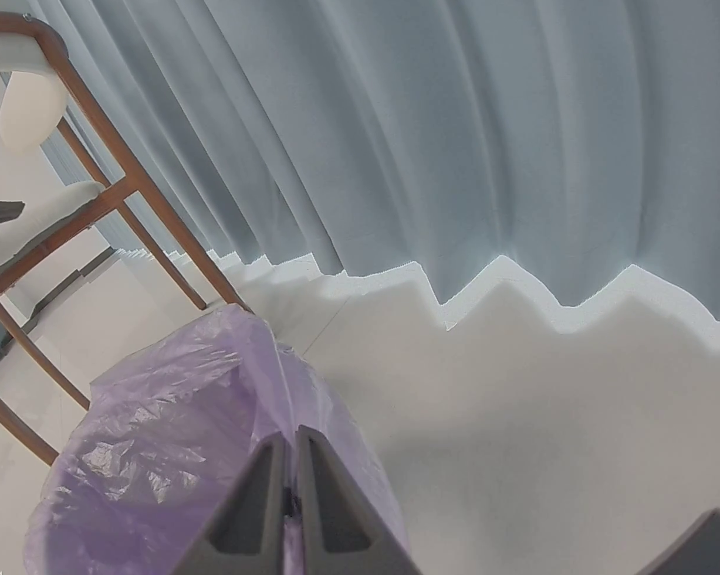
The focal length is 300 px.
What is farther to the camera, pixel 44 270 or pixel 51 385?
pixel 44 270

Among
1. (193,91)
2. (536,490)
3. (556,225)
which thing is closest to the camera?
(536,490)

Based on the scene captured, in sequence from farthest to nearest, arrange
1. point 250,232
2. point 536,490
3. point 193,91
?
point 250,232, point 193,91, point 536,490

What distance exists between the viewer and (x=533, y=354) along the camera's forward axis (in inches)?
14.93

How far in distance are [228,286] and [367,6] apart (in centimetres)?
46.2

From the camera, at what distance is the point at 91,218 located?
1.166 ft

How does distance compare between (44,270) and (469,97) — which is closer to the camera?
(469,97)

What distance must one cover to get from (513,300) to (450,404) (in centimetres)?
19.9

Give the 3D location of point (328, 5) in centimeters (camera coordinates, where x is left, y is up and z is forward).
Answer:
(1.8, 29.4, 24.3)

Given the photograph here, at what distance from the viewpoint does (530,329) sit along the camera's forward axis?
0.410 meters

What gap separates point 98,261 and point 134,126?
9.472 feet

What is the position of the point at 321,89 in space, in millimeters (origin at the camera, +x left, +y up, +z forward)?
(46, 293, 395)

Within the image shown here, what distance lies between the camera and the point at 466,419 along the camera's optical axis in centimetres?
34.6

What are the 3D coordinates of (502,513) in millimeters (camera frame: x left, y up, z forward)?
(-151, -219, 252)

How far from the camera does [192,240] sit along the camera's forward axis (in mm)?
433

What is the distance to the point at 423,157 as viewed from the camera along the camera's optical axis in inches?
14.02

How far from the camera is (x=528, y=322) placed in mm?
419

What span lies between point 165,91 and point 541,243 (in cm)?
79.3

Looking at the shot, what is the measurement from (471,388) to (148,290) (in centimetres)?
131.4

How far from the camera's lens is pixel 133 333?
2.784 ft

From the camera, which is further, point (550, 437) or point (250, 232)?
point (250, 232)

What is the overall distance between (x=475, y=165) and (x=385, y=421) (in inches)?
14.31

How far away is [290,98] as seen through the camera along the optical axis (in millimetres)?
394
